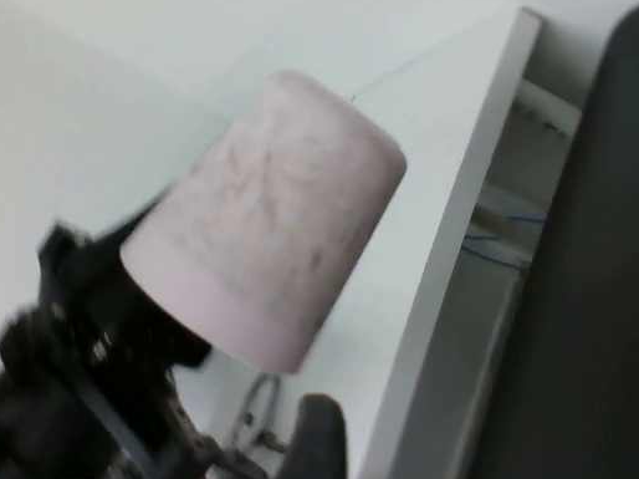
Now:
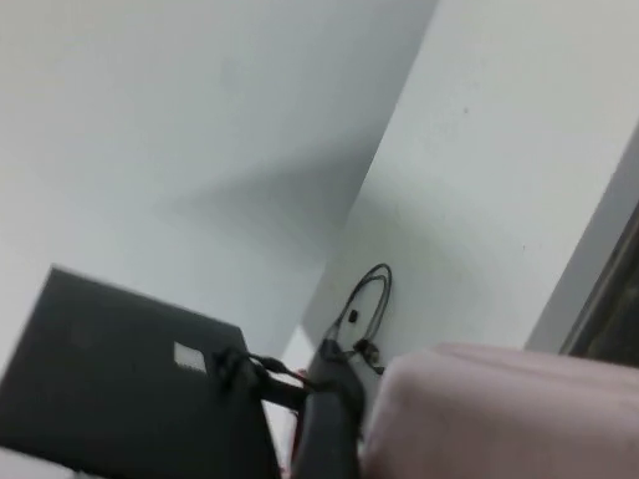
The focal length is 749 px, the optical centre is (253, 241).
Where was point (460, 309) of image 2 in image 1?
[341, 369]
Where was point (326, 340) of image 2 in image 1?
[228, 448]
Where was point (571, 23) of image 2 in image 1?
[400, 141]
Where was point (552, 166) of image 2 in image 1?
[399, 238]
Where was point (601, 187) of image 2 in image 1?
[434, 239]
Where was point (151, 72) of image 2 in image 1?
[55, 215]
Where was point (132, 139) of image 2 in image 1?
[36, 275]
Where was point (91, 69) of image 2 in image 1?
[0, 212]
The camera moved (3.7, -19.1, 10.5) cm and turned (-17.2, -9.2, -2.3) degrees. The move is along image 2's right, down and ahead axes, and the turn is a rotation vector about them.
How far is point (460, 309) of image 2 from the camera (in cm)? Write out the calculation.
In image 1: (341, 369)
Lens distortion: small
Corrected for the turn = (341, 369) rotated by (17.2, 9.2, 2.3) degrees = (465, 148)
Shift in y = 148 - 309 = -161 px
Pixels from centre = 148 - 241 = -93 px
Depth = (focal length · move down - pixels from centre · move ahead) / shift = (749 · (-19.1) - (-93) · 10.5) / (-161) = (-14305.9 - (-976.5)) / (-161) = -13329.4 / (-161) = 82.8 cm
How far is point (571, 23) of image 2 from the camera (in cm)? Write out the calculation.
In image 1: (400, 141)
Lens distortion: small
Corrected for the turn = (400, 141) rotated by (17.2, 9.2, 2.3) degrees = (561, -107)
Shift in y = -107 - 23 = -130 px
Pixels from centre = -107 - 241 = -348 px
Depth = (focal length · move down - pixels from centre · move ahead) / shift = (749 · (-19.1) - (-348) · 10.5) / (-130) = (-14305.9 - (-3654)) / (-130) = -10651.9 / (-130) = 81.9 cm
